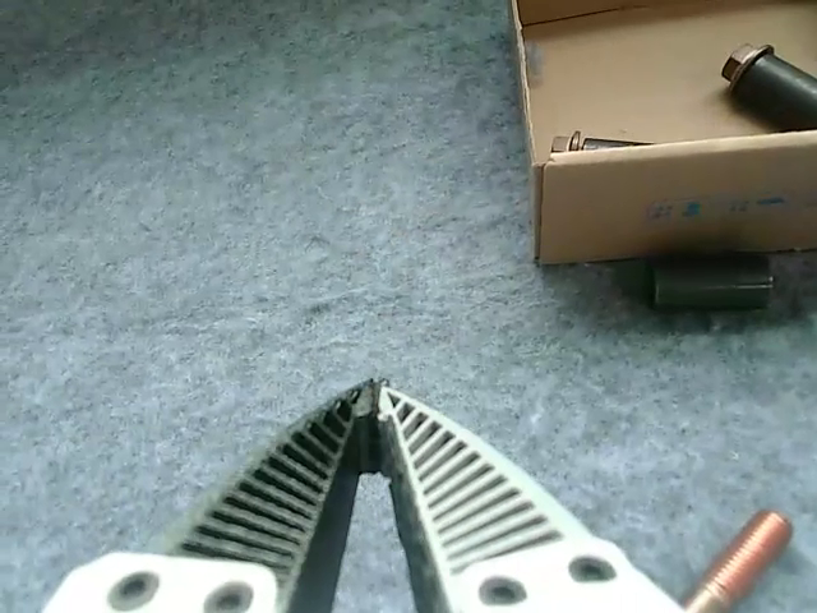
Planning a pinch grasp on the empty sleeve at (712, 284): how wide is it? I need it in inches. Roughly 0.7in
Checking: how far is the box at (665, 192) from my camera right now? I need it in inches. Roughly 6.9in
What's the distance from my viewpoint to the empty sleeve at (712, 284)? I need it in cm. Roughly 17.9cm
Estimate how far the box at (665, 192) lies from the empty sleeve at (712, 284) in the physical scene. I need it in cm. Roughly 3.2cm
